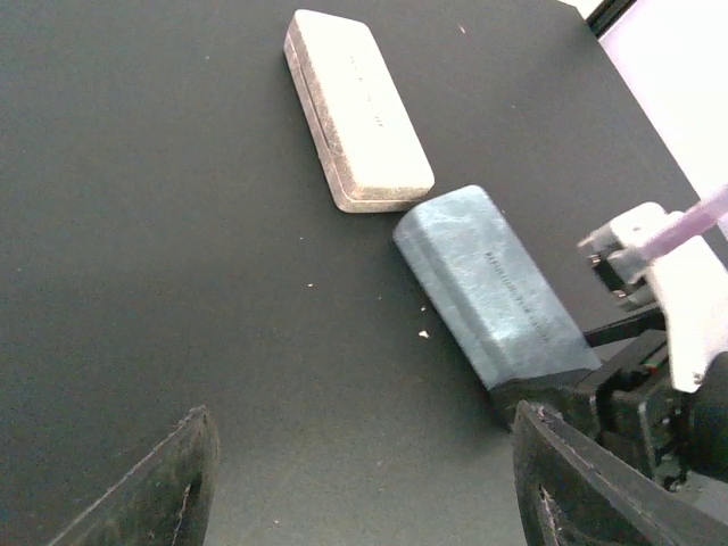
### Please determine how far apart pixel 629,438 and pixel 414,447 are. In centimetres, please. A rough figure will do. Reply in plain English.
11 centimetres

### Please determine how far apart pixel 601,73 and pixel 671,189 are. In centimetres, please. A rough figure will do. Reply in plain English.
20 centimetres

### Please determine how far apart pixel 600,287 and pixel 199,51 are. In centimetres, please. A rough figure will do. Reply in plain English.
38 centimetres

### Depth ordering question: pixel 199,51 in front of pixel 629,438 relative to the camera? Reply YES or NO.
NO

